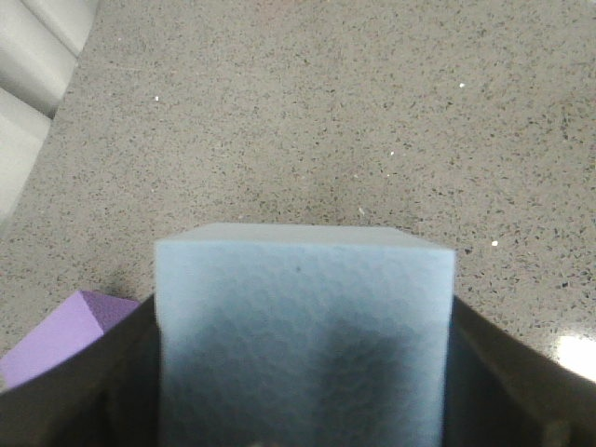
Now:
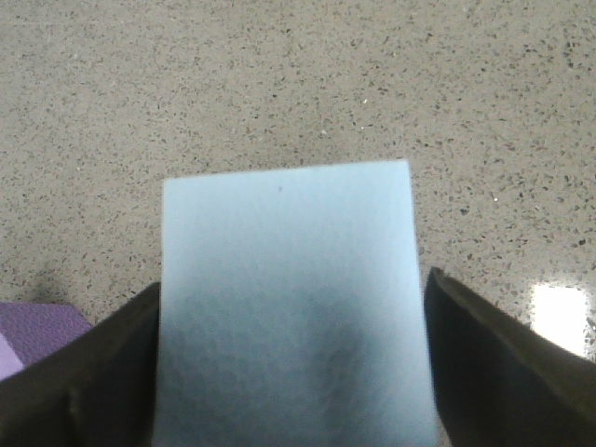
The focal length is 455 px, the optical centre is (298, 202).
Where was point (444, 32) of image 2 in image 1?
[462, 101]
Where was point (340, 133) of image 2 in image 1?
[369, 178]
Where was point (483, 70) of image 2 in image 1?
[492, 135]
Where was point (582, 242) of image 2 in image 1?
[565, 285]
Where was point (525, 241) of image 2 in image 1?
[517, 280]
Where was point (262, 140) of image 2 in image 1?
[304, 178]
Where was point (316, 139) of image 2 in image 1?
[349, 181]
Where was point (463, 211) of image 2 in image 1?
[467, 251]
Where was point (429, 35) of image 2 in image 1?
[449, 104]
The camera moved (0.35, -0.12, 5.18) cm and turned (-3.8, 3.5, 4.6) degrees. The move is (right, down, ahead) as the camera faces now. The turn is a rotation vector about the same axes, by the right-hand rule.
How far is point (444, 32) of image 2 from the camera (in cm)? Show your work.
Same point in image 1: (462, 101)
Lens distortion: small
With the camera's turn undone = (462, 101) rotated by (3.8, -3.5, -4.6) degrees = (424, 59)
Shift in y = 59 - 32 = 27 px
Pixels from centre = 59 - 202 = -143 px
Depth = (focal length · move down - pixels from centre · move ahead) / shift = (455 · (-0.12) - (-143) · 5.18) / 27 = (-54.6 - (-740.74)) / 27 = 686.14 / 27 = 25.4 cm
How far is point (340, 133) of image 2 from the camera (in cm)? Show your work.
Same point in image 1: (369, 178)
Lens distortion: small
With the camera's turn undone = (369, 178) rotated by (3.8, -3.5, -4.6) degrees = (338, 143)
Shift in y = 143 - 133 = 10 px
Pixels from centre = 143 - 202 = -59 px
Depth = (focal length · move down - pixels from centre · move ahead) / shift = (455 · (-0.12) - (-59) · 5.18) / 10 = (-54.6 - (-305.62)) / 10 = 251.02 / 10 = 25.1 cm
